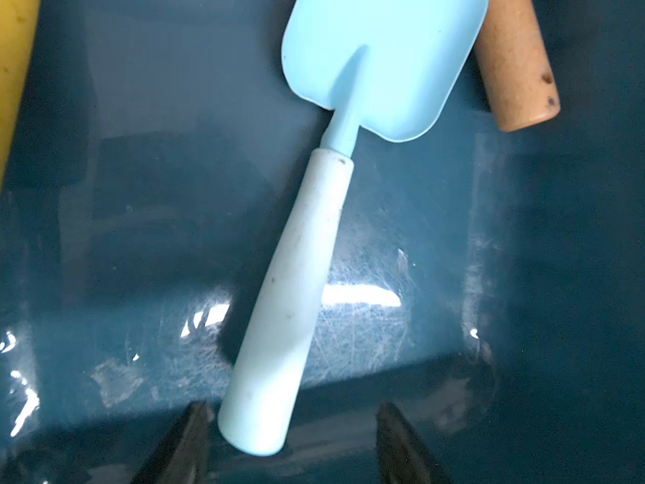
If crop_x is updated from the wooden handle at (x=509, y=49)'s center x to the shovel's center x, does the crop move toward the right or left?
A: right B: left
B
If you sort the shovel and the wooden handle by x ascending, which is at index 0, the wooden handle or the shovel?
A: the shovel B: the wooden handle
A
